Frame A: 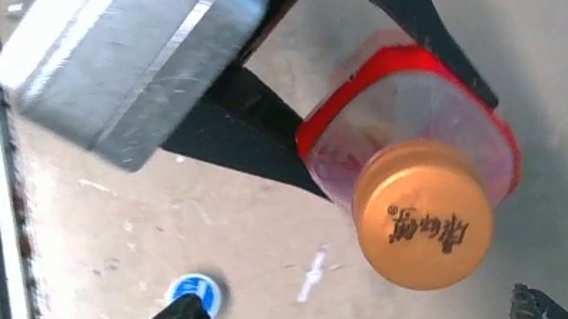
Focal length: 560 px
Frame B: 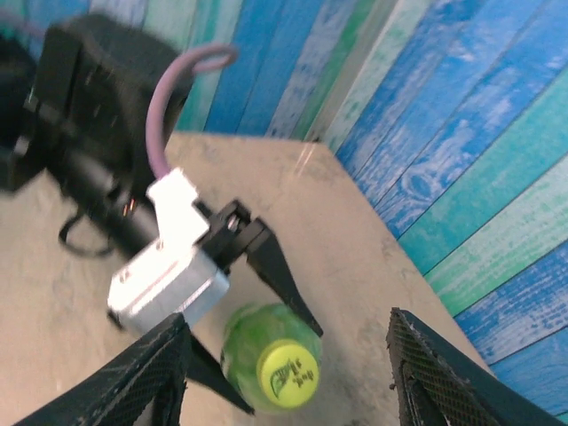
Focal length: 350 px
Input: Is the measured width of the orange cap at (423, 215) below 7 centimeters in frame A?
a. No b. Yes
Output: b
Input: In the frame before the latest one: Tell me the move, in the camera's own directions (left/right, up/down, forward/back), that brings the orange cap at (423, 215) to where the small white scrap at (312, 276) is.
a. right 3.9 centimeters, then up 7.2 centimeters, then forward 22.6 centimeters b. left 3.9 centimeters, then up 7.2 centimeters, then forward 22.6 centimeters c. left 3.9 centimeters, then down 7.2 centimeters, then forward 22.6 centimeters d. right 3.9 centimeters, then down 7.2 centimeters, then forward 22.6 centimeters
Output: c
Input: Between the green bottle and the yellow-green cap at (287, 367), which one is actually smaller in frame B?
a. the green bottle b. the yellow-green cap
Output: b
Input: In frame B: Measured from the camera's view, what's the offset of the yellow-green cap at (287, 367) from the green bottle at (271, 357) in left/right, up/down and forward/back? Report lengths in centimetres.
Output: right 0.8 centimeters, then down 0.5 centimeters, then forward 0.0 centimeters
